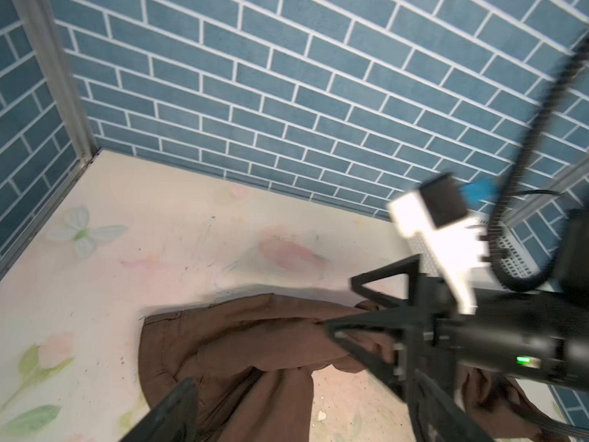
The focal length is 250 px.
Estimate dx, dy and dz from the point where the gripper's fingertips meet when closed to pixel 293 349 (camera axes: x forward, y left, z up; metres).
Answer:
(0.263, 0.004, -0.120)

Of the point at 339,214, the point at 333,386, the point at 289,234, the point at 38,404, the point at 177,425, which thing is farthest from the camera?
the point at 339,214

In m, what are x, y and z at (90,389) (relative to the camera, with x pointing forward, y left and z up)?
(0.330, 0.277, -0.214)

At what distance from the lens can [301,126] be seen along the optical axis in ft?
1.92

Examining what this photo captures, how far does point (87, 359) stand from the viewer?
1.143 ft

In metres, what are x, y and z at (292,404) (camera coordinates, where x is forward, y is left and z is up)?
(0.351, 0.002, -0.256)

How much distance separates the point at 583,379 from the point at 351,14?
522 millimetres

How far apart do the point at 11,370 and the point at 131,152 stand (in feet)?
1.53

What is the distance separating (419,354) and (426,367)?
0.01 meters

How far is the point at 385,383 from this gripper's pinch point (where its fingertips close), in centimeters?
9.1

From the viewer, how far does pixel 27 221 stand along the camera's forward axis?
482 millimetres

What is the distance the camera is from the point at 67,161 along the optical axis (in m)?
0.56

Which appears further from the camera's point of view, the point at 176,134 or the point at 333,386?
the point at 176,134

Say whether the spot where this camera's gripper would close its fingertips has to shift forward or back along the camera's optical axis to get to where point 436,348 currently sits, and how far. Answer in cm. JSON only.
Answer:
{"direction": "forward", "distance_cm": 6.6}

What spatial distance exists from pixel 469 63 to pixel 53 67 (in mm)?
775

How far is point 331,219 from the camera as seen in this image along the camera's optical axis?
673 mm

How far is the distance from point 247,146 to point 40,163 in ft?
1.30

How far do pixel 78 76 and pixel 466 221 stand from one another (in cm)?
70.3

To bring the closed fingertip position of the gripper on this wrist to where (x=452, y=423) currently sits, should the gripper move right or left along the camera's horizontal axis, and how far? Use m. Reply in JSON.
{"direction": "right", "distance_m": 0.041}

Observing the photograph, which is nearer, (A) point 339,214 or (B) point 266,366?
(B) point 266,366

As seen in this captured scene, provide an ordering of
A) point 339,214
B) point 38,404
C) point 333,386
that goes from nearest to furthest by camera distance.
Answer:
1. point 38,404
2. point 333,386
3. point 339,214

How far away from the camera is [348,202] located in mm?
744

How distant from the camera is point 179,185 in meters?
0.59

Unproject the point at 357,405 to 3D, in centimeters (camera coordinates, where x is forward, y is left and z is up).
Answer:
(40.5, -11.1, -30.0)

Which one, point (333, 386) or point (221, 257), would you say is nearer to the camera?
point (333, 386)

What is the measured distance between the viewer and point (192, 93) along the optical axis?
1.785 ft

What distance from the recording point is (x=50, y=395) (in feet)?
1.03
